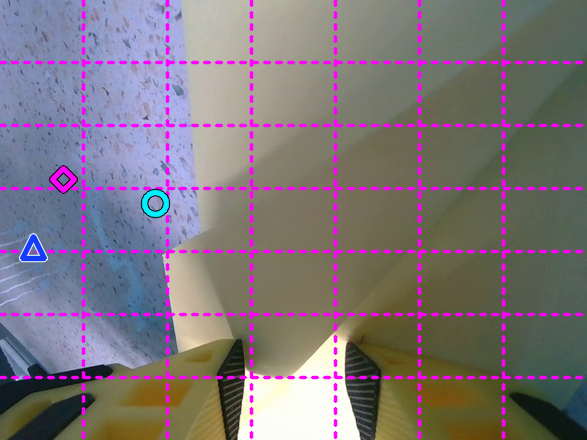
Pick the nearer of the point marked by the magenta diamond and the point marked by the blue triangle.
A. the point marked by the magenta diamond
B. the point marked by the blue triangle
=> A
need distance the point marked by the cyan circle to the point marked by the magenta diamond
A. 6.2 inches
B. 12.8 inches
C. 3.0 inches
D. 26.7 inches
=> C
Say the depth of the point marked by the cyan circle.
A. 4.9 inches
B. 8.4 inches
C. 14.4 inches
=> A
